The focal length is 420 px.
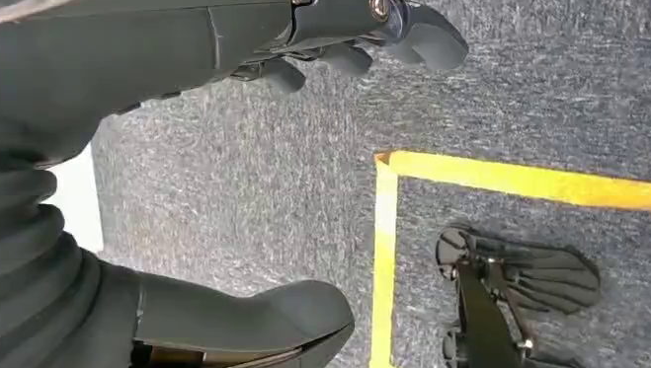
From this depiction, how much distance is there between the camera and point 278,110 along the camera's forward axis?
861mm

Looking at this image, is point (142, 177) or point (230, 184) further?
point (142, 177)

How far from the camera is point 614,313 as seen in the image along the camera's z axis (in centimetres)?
52.9

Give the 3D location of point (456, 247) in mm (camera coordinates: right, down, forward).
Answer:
(203, 97, 646)

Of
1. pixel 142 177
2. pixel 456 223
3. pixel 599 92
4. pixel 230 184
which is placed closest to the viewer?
pixel 599 92

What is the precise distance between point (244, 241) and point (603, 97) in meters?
0.812

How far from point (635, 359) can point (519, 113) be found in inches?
13.75

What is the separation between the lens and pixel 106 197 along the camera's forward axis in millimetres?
1505

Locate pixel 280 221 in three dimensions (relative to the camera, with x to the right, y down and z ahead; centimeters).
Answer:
(-9.8, 8.2, 94.3)

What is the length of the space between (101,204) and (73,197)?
0.290 ft

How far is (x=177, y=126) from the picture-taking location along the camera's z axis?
44.02 inches

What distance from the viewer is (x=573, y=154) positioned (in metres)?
0.518

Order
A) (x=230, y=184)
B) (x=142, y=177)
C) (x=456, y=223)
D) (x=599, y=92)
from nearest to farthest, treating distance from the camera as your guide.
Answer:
1. (x=599, y=92)
2. (x=456, y=223)
3. (x=230, y=184)
4. (x=142, y=177)

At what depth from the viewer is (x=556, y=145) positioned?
0.530m

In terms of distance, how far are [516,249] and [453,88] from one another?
24.4 centimetres

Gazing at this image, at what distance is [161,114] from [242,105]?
1.142ft

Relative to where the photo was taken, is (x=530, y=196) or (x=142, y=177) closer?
(x=530, y=196)

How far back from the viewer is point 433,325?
0.729 m

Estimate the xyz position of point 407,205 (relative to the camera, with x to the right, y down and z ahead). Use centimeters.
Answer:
(13.8, 3.6, 70.7)

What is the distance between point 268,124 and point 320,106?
156 mm

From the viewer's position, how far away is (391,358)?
81.4 centimetres

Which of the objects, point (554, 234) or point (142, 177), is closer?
point (554, 234)

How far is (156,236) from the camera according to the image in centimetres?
134.2
